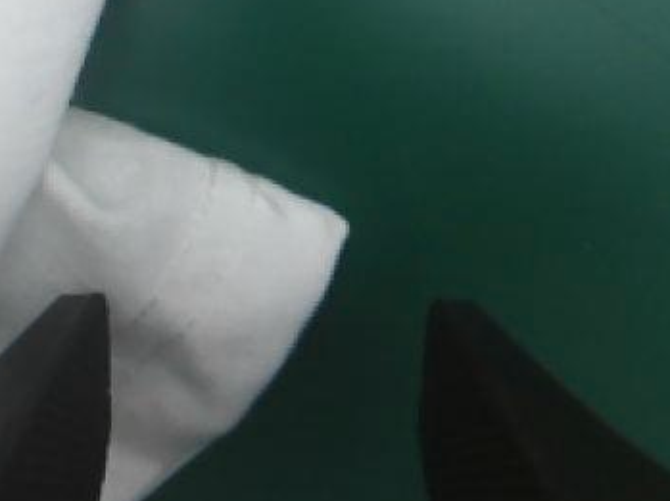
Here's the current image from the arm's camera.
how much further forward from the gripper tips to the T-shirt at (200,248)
About 9 millimeters.

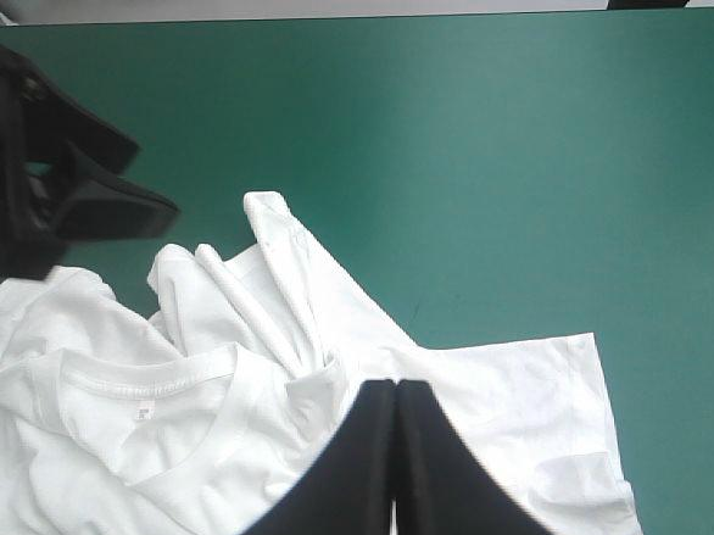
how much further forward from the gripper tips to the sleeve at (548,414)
About 276 millimeters.

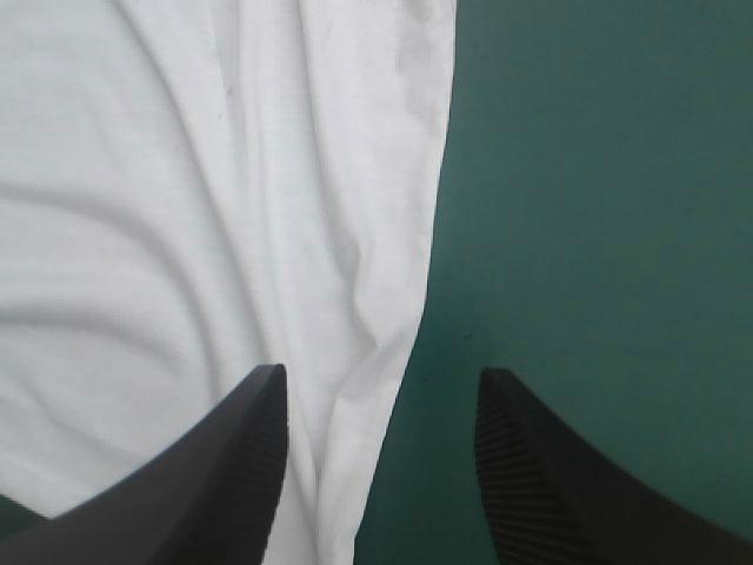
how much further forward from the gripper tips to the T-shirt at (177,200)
About 202 millimeters.

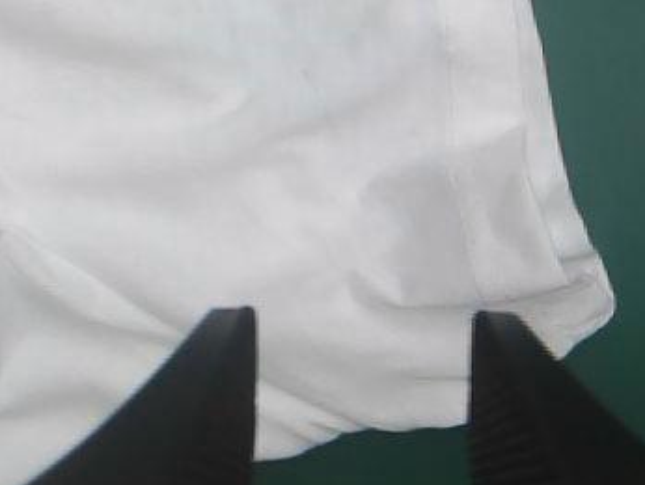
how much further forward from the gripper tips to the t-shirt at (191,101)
About 153 millimeters.

